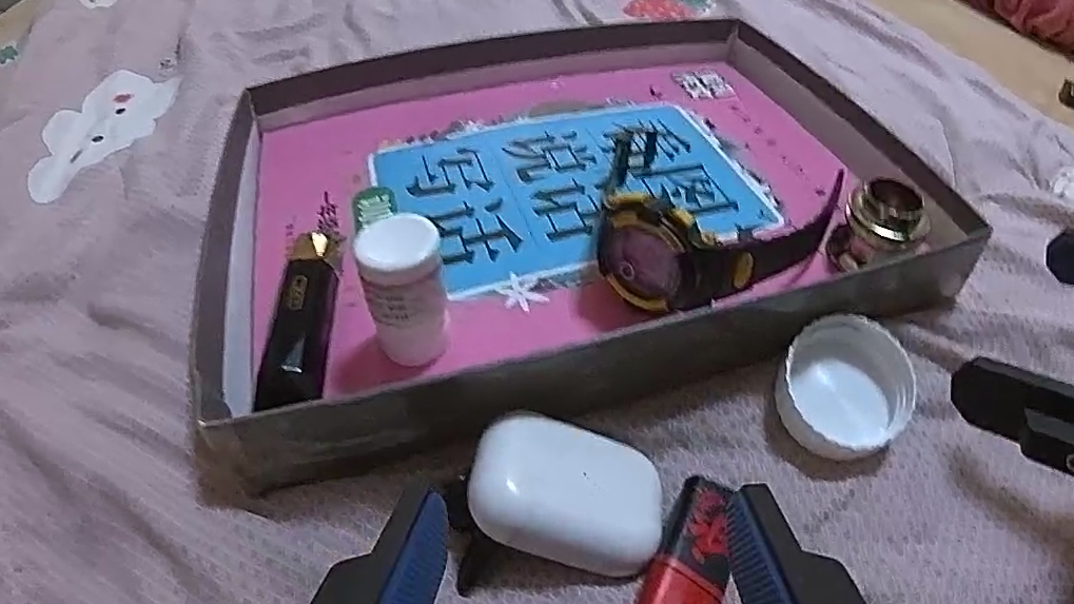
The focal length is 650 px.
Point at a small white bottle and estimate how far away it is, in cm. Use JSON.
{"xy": [402, 287], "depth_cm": 18.4}
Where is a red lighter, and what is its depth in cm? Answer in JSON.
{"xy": [681, 603], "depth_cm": 16.3}
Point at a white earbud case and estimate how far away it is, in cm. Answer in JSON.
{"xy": [565, 508], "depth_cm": 17.2}
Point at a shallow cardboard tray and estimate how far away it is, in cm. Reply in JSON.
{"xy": [494, 382], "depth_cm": 18.2}
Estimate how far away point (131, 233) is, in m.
0.254
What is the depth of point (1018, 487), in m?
0.199
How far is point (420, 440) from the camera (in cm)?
19.2
